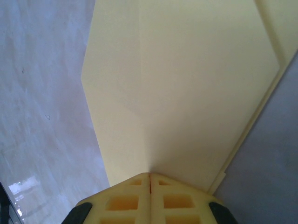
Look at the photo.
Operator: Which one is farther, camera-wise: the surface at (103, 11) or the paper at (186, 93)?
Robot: the surface at (103, 11)
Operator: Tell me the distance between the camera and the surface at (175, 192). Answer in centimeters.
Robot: 7.1 cm
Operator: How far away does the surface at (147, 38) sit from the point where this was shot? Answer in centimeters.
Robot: 8.4 cm
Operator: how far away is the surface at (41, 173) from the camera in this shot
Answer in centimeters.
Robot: 17.9 cm
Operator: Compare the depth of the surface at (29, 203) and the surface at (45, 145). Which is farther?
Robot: the surface at (29, 203)
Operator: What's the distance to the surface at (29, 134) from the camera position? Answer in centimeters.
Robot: 18.3 cm
